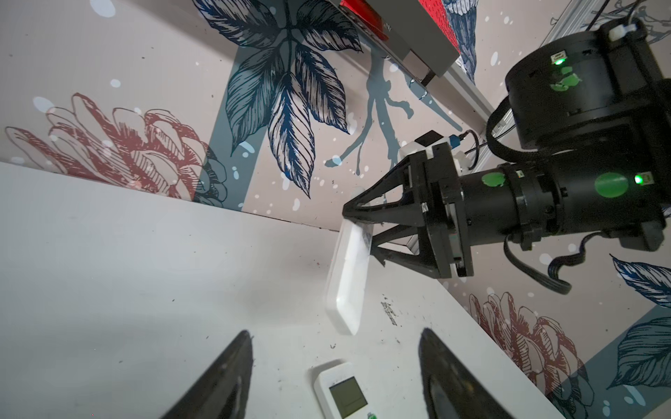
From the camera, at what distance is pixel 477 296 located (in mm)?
630

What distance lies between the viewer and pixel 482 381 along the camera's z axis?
15.27 inches

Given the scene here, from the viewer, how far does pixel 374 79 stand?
0.48 m

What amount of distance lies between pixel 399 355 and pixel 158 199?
422mm

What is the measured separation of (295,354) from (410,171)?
22.3 centimetres

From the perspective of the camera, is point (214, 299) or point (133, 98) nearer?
point (214, 299)

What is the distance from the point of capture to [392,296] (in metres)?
0.46

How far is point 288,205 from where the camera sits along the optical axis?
1.750 feet

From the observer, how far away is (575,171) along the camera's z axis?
0.15 metres

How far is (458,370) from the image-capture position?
0.07 metres

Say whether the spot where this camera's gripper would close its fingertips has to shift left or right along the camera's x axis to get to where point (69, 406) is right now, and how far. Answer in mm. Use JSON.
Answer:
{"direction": "left", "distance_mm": 174}

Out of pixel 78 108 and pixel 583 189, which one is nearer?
pixel 583 189

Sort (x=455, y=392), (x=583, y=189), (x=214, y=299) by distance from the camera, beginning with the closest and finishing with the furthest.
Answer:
(x=455, y=392)
(x=583, y=189)
(x=214, y=299)

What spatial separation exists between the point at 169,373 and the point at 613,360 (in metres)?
0.71

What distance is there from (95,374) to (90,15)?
37.4cm

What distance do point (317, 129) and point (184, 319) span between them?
0.37 metres

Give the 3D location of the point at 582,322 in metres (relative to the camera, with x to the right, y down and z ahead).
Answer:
(0.499, 0.221, 0.472)

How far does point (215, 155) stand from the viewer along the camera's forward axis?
0.42 meters

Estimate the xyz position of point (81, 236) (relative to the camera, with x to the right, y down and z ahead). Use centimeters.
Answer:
(-27.1, 3.3, 25.3)

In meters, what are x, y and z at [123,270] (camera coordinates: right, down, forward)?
(-0.220, 0.065, 0.246)

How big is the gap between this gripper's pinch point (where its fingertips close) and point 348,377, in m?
0.20

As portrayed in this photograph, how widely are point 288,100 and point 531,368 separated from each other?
74.0cm

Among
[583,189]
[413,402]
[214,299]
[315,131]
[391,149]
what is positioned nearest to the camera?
[583,189]

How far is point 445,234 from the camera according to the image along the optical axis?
182 mm

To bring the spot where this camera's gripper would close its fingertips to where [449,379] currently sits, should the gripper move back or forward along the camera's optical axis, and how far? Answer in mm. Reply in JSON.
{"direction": "back", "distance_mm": 25}

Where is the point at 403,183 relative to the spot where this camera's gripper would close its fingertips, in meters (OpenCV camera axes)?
(0.064, -0.069, 0.122)

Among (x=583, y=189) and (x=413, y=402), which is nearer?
(x=583, y=189)
